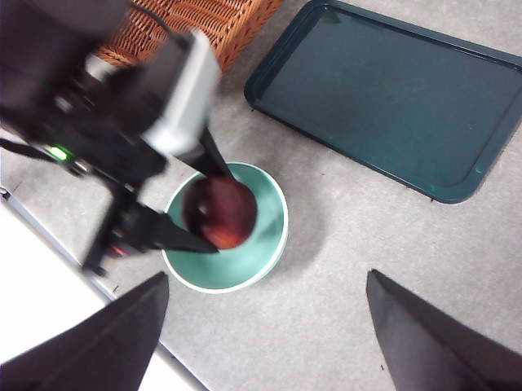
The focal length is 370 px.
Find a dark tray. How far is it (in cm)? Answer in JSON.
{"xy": [391, 98], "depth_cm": 37.7}
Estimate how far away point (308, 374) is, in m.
0.312
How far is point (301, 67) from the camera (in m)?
0.423
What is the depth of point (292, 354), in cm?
32.1
